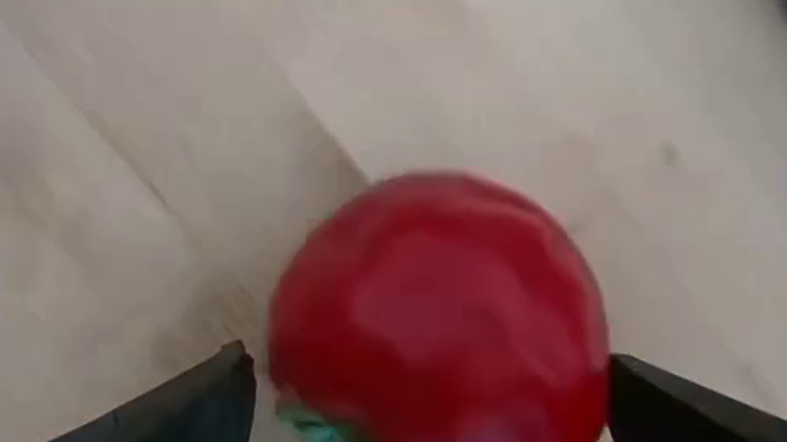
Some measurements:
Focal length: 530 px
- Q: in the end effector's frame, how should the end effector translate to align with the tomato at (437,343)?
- 0.002 m to the left, 0.014 m up
